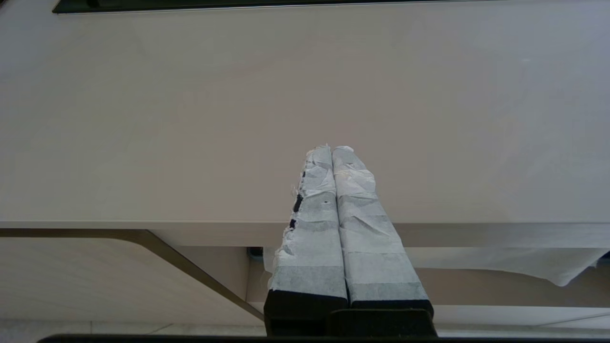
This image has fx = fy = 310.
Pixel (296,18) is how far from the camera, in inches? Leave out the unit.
14.5
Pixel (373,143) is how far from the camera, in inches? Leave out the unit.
10.8
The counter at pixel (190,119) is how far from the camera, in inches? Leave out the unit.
11.7
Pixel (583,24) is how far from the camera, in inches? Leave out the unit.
13.6
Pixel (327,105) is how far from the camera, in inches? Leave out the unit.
11.8
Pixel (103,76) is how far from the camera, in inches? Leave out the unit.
13.1
